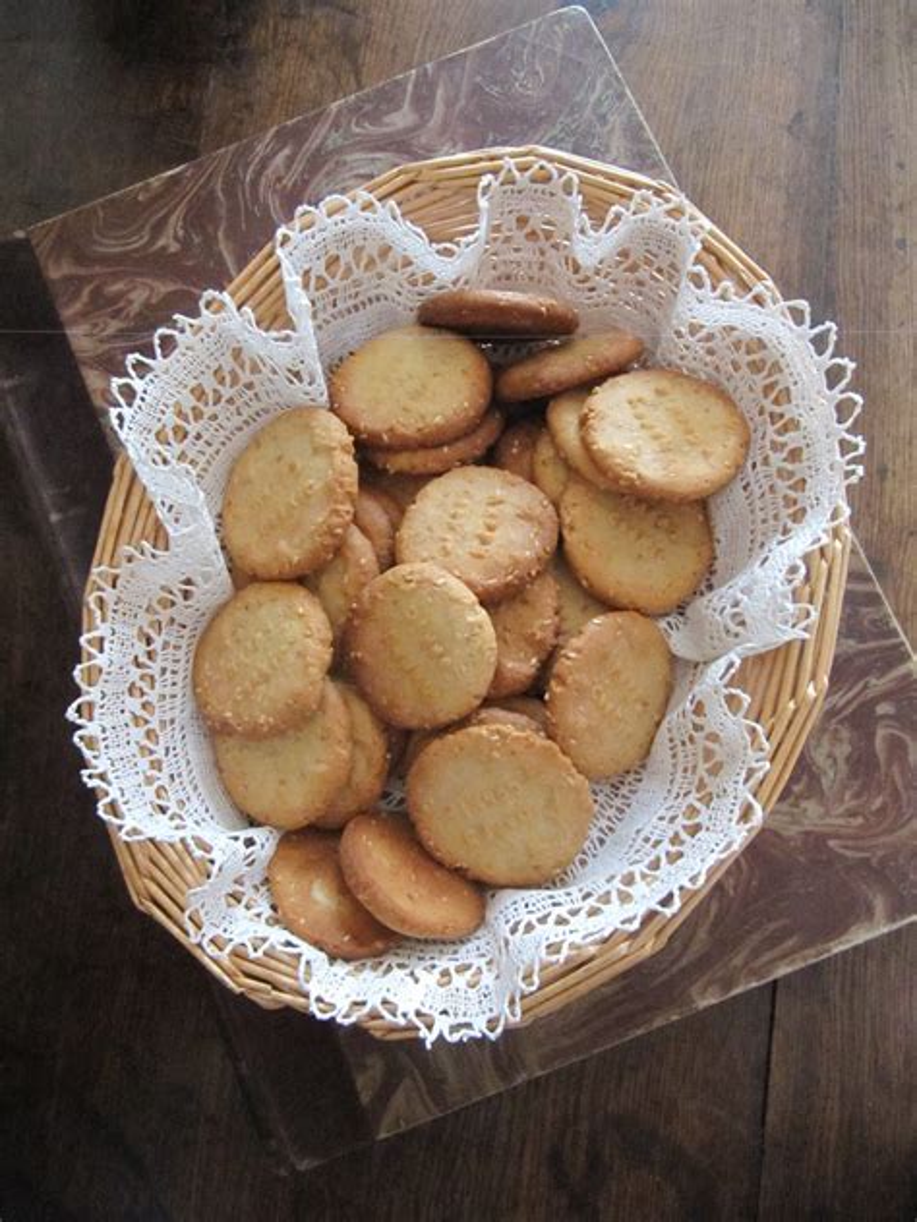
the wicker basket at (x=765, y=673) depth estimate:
0.599 metres
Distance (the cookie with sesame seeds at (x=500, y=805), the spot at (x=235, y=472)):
0.152 metres
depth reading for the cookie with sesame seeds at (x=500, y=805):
0.604 metres
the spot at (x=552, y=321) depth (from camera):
0.618 metres
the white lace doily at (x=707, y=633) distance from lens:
0.614 metres
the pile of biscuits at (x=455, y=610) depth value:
0.605 metres
